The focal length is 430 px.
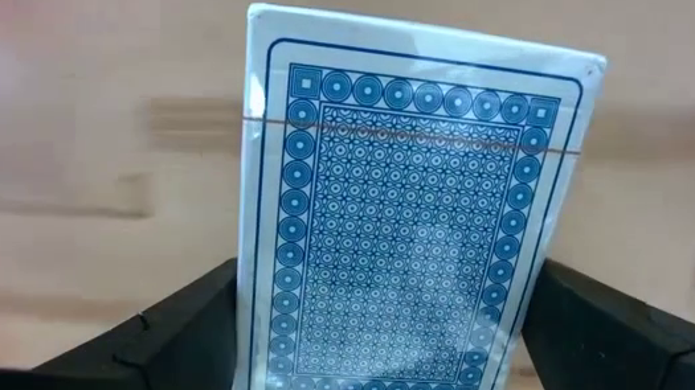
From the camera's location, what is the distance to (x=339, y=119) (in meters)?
0.079

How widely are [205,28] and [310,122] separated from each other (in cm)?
8.3

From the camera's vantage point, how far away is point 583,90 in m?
0.080

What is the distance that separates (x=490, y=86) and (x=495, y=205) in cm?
2.3

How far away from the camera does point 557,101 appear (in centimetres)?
8.0

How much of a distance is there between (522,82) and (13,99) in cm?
16.8

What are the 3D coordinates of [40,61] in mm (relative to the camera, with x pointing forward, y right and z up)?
(149, -106, 46)

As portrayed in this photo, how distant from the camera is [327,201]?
0.277 ft

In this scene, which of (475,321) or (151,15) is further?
(151,15)

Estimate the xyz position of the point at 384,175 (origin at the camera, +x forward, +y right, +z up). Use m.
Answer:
(0.083, 0.007, 0.004)

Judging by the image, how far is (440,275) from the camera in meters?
0.091

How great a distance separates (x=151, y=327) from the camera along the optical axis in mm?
69

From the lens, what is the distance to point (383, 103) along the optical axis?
0.079 m

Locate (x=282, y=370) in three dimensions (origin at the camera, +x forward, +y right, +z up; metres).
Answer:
(0.095, -0.015, -0.039)

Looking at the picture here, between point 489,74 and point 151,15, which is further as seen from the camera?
point 151,15

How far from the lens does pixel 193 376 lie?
0.231 ft

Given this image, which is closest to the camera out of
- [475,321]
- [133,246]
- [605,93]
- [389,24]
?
[389,24]

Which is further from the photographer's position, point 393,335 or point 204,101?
point 204,101

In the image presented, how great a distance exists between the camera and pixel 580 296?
81 millimetres

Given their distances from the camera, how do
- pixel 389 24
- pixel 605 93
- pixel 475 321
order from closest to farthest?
1. pixel 389 24
2. pixel 475 321
3. pixel 605 93

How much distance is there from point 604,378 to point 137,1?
0.163 metres

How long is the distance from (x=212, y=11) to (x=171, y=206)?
6.8cm

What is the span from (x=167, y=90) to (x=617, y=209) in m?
0.151
